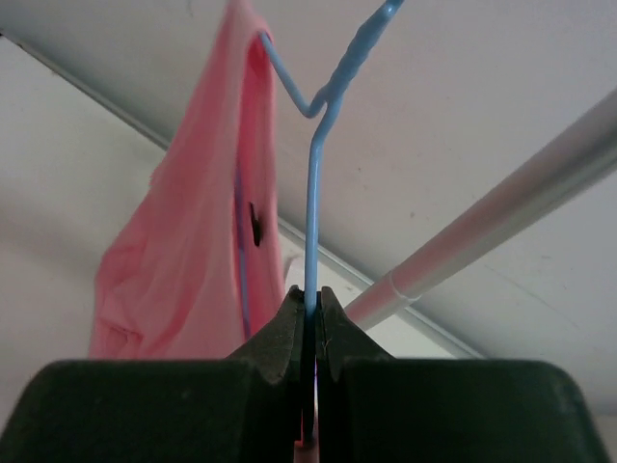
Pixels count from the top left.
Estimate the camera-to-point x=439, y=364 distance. 3.4 cm.
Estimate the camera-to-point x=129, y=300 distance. 43.1 cm.
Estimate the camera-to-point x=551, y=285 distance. 52.9 cm.
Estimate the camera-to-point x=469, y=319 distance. 64.4 cm.
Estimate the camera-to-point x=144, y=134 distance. 59.6 cm.
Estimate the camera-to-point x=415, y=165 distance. 48.9 cm.
